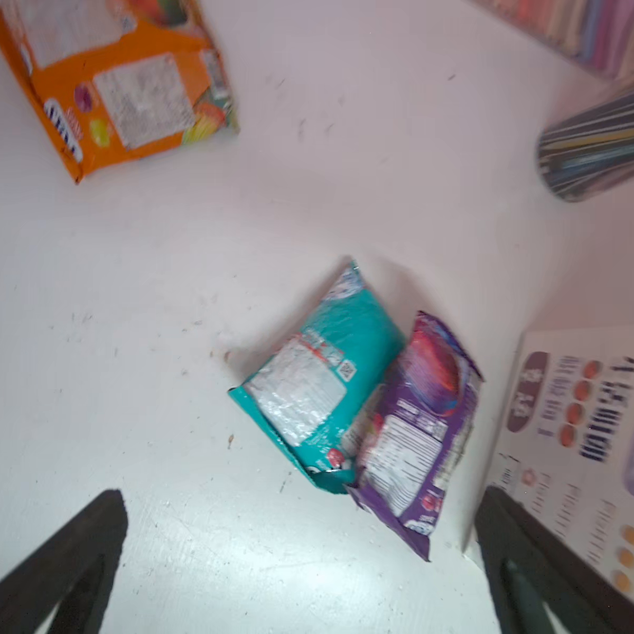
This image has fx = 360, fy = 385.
Taking the orange pouch at (117, 67) as zero, is the gripper's sideways error toward the camera's right or left?
a) right
b) left
Answer: a
To make the orange pouch at (117, 67)'s bounding box enclose the teal pouch at (303, 397) as well, do you extend it on the left or right side?
a) right
b) left
Answer: a
Where, right or left, would the purple pouch at (416, 439) be in a top-bottom flipped copy of the picture?
a) left
b) right
Answer: b
If the photo were cut vertically halfway between the purple pouch at (416, 439) and the teal pouch at (303, 397), would the purple pouch at (416, 439) be on the left or right piece?
a) left
b) right
Answer: b
Printing this photo line by line beginning at the top, would the orange pouch at (117, 67) start printing later than the teal pouch at (303, 397)?
a) no
b) yes
Answer: a
